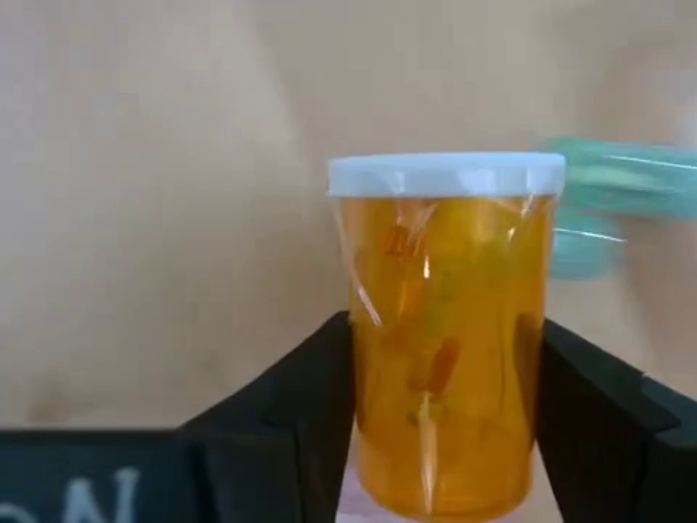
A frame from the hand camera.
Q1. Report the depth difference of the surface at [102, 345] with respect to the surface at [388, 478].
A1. It's 5 centimetres deeper.

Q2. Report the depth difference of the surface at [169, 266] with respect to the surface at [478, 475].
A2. It's 5 centimetres deeper.

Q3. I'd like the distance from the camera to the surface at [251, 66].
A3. Roughly 13 centimetres from the viewpoint.

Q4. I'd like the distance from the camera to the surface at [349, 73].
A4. Around 14 centimetres.

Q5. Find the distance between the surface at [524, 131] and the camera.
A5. That's 15 centimetres.

